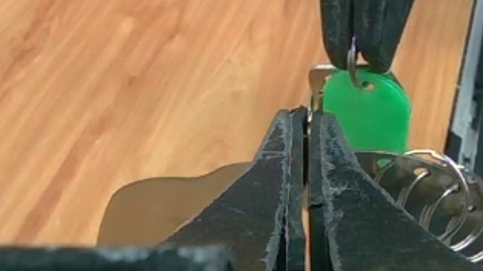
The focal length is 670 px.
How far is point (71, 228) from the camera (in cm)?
46.2
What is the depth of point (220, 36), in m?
0.588
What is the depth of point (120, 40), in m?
0.584
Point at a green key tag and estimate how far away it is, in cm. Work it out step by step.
Position in the image: (366, 108)
Endpoints: (323, 106), (411, 111)
Size in pixels = sqrt((411 - 323)^2 + (111 - 106)^2) = 88 px
Actual size: about 2.0 cm
Distance = focal length * actual size / size in pixels = 670 * 2.0 / 88 = 15.2 cm
